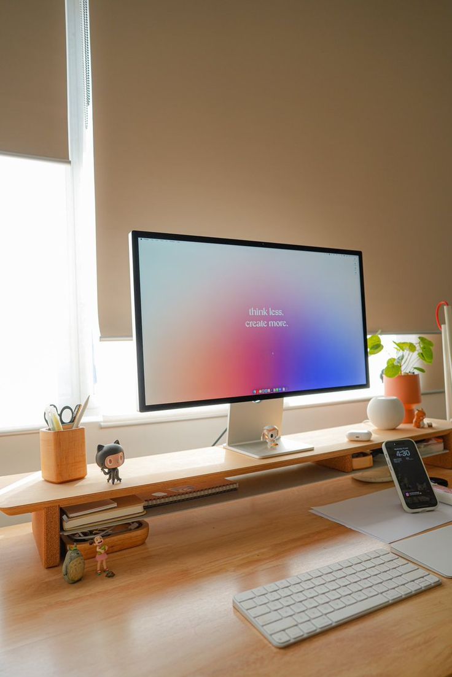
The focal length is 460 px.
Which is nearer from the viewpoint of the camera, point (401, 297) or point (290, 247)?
point (290, 247)

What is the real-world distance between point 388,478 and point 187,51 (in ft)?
5.43

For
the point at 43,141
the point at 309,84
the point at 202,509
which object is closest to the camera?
the point at 202,509

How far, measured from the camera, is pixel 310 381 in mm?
1204

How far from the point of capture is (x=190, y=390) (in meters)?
1.02

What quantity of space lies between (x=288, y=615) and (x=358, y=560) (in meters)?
0.20

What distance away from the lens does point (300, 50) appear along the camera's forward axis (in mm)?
2021

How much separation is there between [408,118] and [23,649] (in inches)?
102

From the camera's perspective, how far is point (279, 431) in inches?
45.6

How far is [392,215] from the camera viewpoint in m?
2.23

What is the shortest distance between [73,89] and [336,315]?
1.21m

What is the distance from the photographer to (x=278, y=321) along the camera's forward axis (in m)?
1.15

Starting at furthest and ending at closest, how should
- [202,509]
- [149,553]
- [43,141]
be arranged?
[43,141] > [202,509] > [149,553]

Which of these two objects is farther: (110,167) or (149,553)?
(110,167)

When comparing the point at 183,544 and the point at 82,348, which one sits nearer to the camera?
the point at 183,544

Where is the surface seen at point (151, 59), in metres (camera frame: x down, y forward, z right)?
(-1.02, 1.67, -0.27)

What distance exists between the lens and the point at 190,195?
172 centimetres

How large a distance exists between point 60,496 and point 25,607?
179 millimetres

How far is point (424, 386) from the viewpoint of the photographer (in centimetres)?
240

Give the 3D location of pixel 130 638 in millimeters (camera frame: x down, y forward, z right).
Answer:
(399, 609, -127)

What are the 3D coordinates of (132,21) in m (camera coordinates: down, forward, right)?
(-1.14, 1.64, -0.33)

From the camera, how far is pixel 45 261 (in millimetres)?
1572

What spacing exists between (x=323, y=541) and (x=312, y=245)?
1412 millimetres
